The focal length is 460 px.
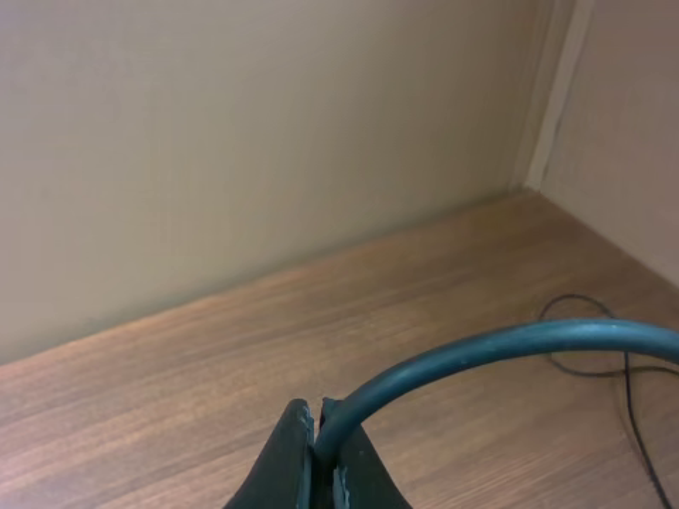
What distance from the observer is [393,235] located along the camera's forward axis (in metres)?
0.726

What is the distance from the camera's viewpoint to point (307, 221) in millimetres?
660

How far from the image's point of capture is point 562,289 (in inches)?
24.70

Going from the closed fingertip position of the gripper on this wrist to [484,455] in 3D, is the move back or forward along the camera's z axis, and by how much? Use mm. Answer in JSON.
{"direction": "forward", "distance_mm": 363}

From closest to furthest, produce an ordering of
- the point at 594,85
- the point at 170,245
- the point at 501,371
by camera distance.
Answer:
1. the point at 501,371
2. the point at 170,245
3. the point at 594,85

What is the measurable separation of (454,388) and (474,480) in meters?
0.101

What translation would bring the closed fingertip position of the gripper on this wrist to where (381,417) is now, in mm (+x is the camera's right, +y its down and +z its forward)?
(48, 140, 398)

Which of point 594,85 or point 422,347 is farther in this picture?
point 594,85

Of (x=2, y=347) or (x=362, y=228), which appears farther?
(x=362, y=228)

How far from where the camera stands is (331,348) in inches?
22.25

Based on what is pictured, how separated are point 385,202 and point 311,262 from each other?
145 millimetres

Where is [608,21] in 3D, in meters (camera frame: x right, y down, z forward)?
(0.348, -0.301, 0.602)

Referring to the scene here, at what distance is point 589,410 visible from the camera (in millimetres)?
492

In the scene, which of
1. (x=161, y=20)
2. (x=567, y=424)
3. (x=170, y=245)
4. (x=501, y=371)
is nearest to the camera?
(x=161, y=20)

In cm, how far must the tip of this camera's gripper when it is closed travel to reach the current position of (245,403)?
44.8

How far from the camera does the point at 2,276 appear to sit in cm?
51.2

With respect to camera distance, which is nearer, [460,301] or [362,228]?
[460,301]

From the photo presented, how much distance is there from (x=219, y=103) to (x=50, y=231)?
0.242m

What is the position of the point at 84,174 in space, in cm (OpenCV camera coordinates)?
(-27.9, -8.7, 48.8)

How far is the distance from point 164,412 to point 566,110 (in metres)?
0.697

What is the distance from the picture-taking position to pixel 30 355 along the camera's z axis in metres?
0.585

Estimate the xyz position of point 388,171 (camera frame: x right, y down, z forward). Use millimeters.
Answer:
(71, -121, 674)

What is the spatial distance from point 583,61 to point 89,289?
2.416 ft

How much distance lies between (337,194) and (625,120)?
1.309 feet

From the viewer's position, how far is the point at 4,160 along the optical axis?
44.5cm

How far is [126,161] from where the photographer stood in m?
0.501

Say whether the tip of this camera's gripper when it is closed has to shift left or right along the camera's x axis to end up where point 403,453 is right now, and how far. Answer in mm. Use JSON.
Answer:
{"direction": "right", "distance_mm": 68}
